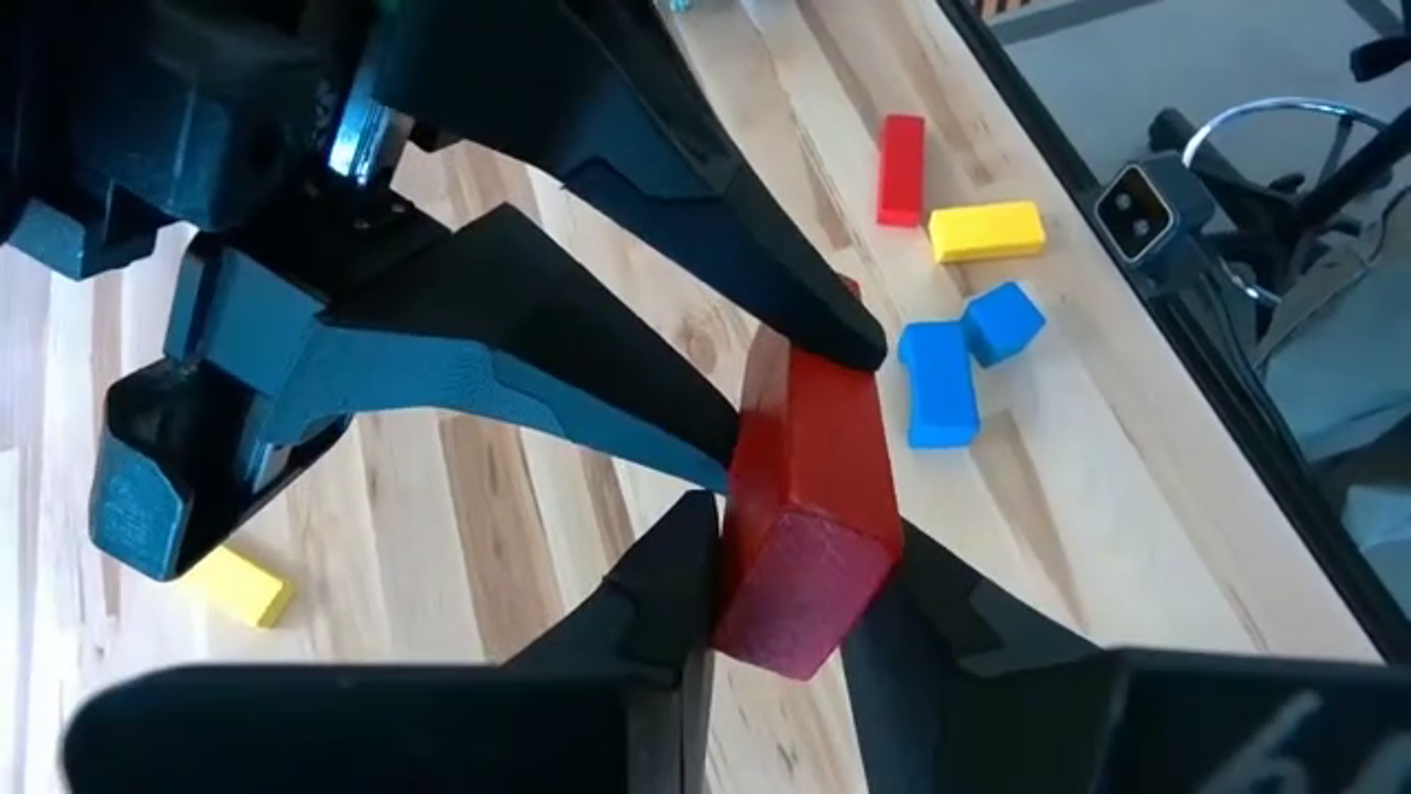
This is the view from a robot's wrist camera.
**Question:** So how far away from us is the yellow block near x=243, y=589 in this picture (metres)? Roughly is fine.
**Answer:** 0.36 m.

